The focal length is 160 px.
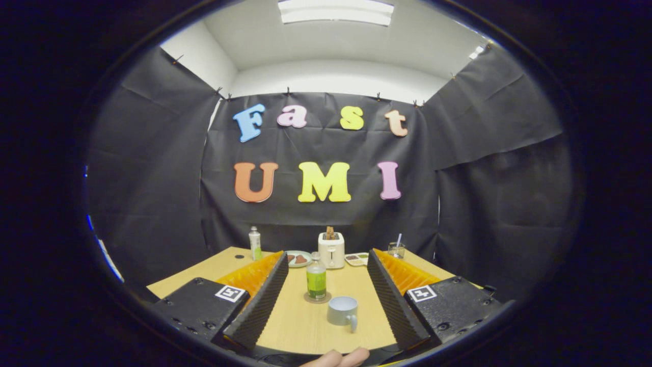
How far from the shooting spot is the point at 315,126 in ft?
3.772

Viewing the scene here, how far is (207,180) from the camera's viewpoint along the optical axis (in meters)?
0.912

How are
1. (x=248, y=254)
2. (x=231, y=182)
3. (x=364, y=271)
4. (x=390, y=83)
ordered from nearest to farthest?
(x=364, y=271)
(x=248, y=254)
(x=231, y=182)
(x=390, y=83)

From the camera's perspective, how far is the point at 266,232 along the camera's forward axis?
969 millimetres

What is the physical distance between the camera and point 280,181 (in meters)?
1.050

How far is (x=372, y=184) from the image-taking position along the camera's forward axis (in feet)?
3.629

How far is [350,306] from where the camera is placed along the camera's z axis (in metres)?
0.273

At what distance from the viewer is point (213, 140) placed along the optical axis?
97.0 centimetres

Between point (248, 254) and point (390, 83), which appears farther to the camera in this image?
point (390, 83)

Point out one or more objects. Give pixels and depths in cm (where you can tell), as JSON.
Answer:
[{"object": "desk", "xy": [305, 326]}, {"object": "person", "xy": [338, 358]}, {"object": "coaster", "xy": [328, 297], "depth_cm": 42.5}, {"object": "small tray", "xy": [356, 259], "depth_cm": 78.8}]

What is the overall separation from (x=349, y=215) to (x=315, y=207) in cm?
22.9

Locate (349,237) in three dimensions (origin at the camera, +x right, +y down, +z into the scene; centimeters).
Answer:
(12.5, 38.0, 102.3)

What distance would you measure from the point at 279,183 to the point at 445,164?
1244mm

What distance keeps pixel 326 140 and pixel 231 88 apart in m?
1.270

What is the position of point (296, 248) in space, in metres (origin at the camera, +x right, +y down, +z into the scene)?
(-0.218, 0.452, 0.972)

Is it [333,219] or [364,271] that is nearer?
[364,271]

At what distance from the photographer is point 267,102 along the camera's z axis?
1143 mm

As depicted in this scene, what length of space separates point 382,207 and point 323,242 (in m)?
0.551
